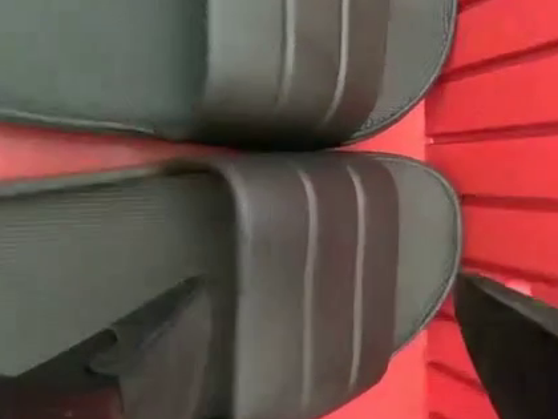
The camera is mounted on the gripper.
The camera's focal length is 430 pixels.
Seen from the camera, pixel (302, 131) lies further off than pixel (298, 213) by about 2.2 cm.
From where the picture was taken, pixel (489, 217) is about 19.8 cm away.
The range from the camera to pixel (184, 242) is 15.9 cm.
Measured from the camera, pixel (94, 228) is 14.9 cm away.
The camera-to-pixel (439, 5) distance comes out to 20.2 cm.
